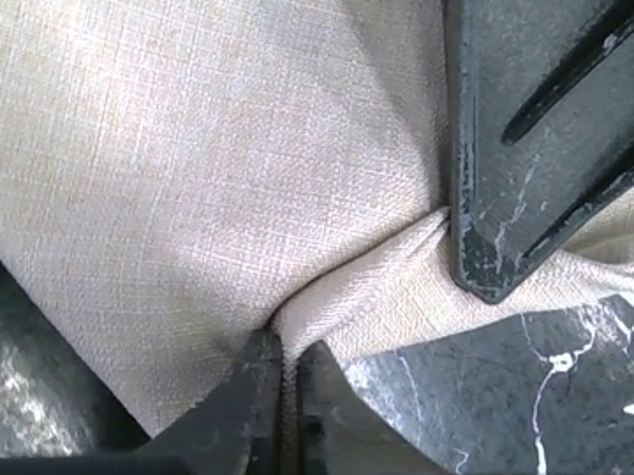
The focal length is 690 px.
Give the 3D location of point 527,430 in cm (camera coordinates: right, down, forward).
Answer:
(5.4, 5.0, 17.5)

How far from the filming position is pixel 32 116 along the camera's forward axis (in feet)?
0.47

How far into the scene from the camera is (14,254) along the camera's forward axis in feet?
0.47

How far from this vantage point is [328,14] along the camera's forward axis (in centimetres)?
15.6

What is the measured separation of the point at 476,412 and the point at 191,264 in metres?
0.08

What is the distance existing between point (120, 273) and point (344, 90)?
6.3 cm

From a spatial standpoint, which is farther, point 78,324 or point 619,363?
point 619,363

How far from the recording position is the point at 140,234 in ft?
0.47

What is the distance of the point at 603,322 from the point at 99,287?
12.7 centimetres

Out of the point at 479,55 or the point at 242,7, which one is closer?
the point at 479,55

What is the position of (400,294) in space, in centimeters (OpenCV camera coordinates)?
(1.9, 1.3, 15.3)

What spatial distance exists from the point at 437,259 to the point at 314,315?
0.03 meters

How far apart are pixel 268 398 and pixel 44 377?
0.07 m

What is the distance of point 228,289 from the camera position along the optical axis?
5.71 inches

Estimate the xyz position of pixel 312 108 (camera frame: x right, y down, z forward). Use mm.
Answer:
(-1, -28, 153)

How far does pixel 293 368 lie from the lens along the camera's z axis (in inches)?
5.45

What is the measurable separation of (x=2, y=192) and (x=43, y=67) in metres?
0.03

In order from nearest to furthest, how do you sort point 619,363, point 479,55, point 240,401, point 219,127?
1. point 240,401
2. point 479,55
3. point 219,127
4. point 619,363

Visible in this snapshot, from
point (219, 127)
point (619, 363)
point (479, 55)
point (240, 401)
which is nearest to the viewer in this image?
point (240, 401)

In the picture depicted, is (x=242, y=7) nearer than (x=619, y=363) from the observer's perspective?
Yes

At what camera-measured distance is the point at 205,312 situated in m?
0.15

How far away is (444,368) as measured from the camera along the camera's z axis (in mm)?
170

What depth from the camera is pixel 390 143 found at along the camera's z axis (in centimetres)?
15.2
